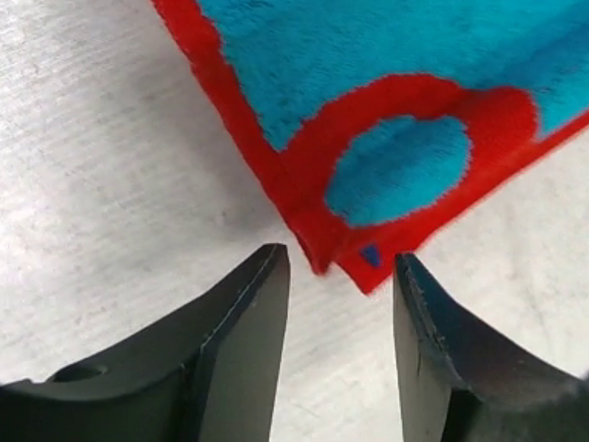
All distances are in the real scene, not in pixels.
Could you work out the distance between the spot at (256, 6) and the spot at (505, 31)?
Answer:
It's about 72 millimetres.
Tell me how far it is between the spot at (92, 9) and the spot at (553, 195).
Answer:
~166 millimetres
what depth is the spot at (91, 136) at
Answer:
Around 167 millimetres.
